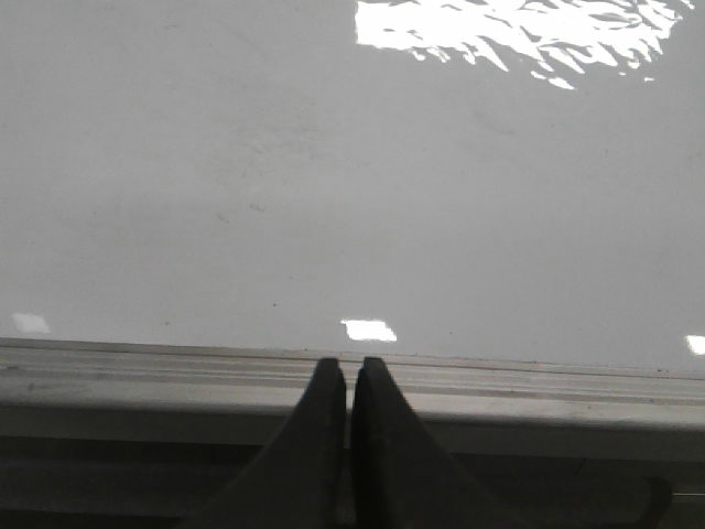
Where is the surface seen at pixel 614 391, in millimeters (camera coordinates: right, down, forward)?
(91, 52, 191)

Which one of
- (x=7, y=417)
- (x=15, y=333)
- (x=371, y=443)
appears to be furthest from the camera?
(x=15, y=333)

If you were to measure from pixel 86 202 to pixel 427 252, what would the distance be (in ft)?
0.410

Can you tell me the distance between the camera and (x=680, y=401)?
19.2cm

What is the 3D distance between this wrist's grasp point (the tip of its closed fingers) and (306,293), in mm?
84

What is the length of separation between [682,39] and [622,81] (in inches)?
1.12

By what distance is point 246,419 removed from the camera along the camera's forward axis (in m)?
0.176

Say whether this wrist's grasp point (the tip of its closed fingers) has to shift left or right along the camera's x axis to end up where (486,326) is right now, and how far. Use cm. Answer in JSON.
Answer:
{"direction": "right", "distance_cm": 4.9}

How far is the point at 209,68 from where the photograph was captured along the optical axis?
0.661 feet

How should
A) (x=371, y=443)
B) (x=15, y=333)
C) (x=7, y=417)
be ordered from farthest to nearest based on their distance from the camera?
1. (x=15, y=333)
2. (x=7, y=417)
3. (x=371, y=443)

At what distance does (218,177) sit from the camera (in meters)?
0.199

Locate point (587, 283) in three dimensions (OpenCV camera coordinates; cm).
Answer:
(8.6, 1.5, 20.0)

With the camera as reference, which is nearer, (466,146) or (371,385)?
(371,385)

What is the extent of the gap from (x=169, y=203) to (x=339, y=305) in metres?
0.072

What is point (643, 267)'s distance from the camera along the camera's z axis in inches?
7.92

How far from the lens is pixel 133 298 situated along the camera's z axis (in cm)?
19.6

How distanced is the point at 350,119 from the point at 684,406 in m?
0.156

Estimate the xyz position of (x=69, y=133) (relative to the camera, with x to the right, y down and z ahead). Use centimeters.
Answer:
(-10.2, -3.9, 19.8)

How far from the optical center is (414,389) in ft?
0.602

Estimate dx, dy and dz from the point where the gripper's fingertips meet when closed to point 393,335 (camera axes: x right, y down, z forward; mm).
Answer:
(15, 1, 81)

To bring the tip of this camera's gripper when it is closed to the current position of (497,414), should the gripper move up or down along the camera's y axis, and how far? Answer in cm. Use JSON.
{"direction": "down", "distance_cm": 2.3}

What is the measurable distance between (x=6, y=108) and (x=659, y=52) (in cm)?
24.2

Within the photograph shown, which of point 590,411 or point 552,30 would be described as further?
point 552,30

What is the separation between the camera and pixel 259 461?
7.5 cm

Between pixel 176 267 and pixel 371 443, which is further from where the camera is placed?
pixel 176 267

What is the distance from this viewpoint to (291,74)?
7.97 inches

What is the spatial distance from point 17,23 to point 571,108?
0.206 meters
